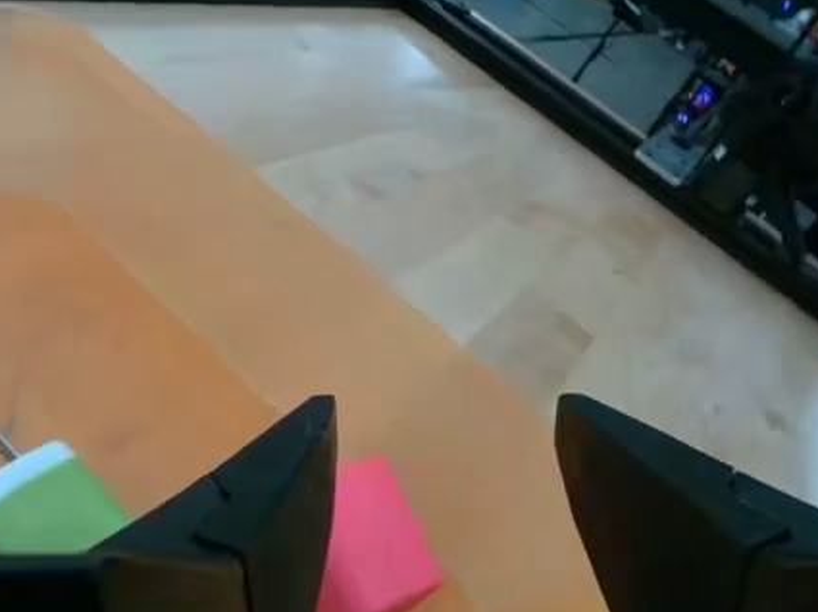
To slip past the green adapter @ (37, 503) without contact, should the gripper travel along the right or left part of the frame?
right
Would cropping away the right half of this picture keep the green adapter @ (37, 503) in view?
yes
